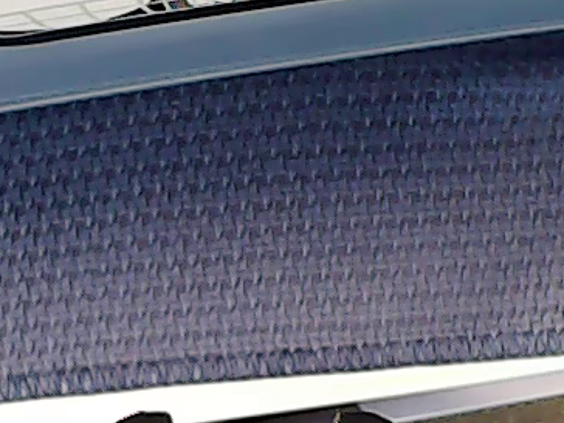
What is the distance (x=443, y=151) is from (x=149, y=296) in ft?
0.263

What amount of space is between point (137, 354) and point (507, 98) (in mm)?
110

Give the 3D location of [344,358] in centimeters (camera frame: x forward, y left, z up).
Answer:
(25.3, -1.6, -3.7)

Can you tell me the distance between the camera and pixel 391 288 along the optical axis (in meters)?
0.252

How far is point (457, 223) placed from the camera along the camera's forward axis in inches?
9.86

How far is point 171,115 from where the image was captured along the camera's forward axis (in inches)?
9.66

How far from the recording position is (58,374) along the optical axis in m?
0.251

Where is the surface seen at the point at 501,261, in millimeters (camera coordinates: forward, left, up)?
(252, -54, -12)

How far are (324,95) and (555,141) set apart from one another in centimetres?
5.8

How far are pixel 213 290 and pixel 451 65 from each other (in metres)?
0.080

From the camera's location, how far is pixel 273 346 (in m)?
0.252

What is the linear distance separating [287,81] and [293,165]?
2.0cm

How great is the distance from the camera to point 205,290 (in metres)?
0.250

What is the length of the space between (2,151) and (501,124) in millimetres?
122

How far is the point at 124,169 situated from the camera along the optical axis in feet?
0.807

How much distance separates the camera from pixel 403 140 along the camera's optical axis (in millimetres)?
248

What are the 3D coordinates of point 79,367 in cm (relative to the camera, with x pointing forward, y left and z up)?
(25.1, 5.0, -3.9)

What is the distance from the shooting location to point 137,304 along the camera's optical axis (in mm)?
249
